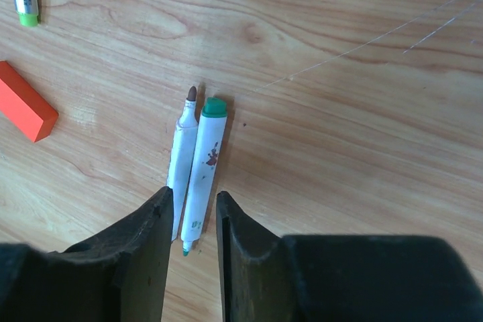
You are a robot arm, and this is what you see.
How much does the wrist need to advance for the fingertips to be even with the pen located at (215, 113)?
24 millimeters
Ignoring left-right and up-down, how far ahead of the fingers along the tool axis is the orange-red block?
67 millimeters
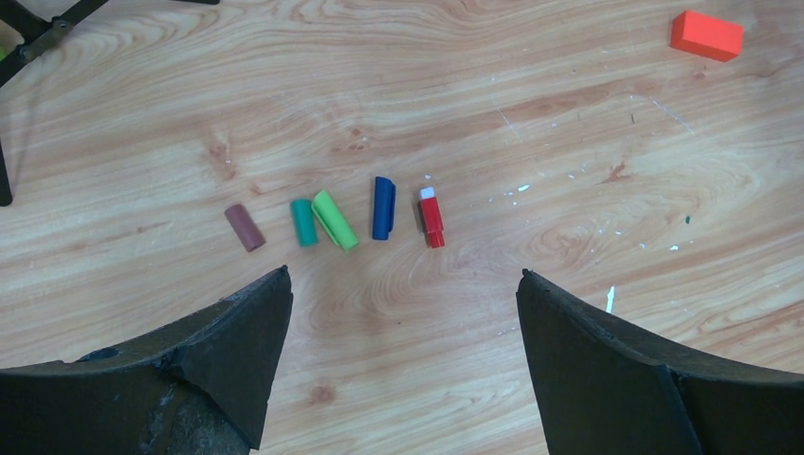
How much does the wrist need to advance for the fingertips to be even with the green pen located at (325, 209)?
98 millimeters
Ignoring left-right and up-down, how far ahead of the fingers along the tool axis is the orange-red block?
233 millimeters
